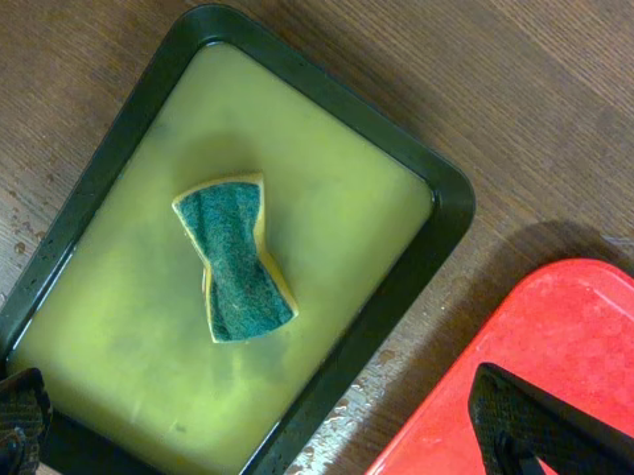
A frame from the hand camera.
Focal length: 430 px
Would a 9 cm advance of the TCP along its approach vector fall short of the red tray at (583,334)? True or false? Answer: True
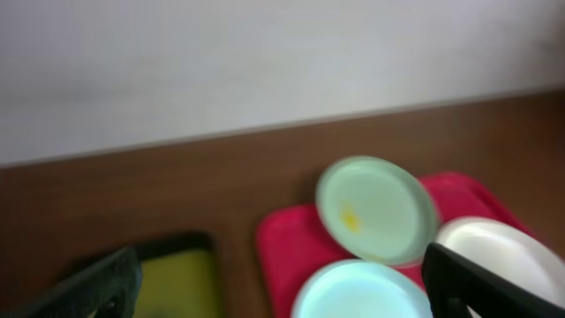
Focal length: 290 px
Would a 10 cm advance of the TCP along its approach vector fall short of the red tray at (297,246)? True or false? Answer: True
